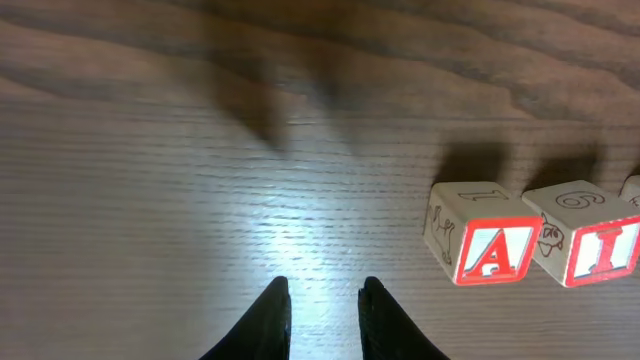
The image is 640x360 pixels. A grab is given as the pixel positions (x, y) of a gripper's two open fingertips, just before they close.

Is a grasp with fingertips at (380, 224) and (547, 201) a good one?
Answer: No

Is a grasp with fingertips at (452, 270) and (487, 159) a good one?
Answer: Yes

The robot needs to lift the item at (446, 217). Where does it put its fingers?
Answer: [[405, 277], [535, 151]]

